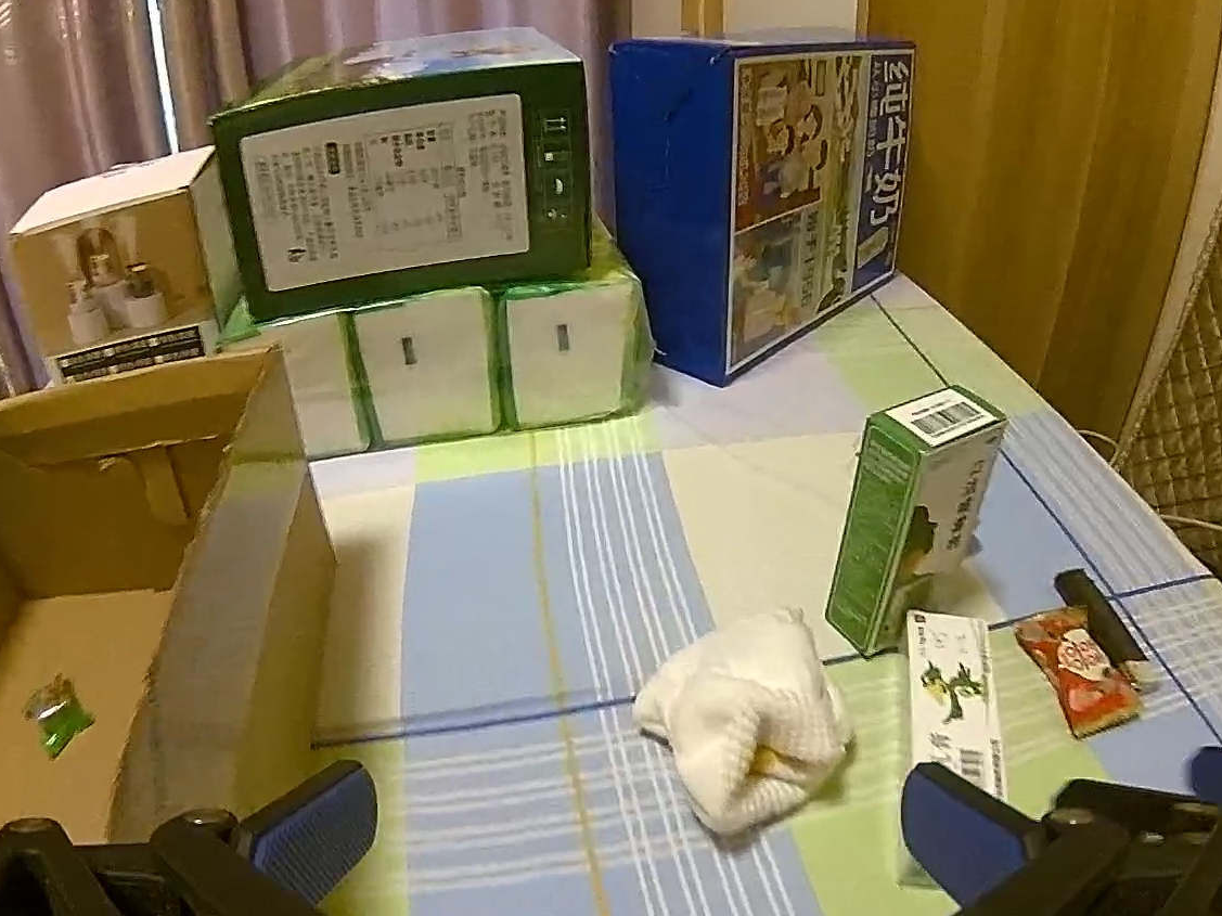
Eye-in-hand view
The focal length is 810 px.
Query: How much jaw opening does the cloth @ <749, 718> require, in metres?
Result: Something like 0.064 m.
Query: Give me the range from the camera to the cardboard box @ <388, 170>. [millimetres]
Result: Looks like 378 mm.
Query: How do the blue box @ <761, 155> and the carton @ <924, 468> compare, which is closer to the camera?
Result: That's the carton.
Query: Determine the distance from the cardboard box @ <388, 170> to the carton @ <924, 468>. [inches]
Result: Just about 12.2 in.
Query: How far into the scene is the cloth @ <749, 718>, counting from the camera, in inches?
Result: I'd say 11.0 in.
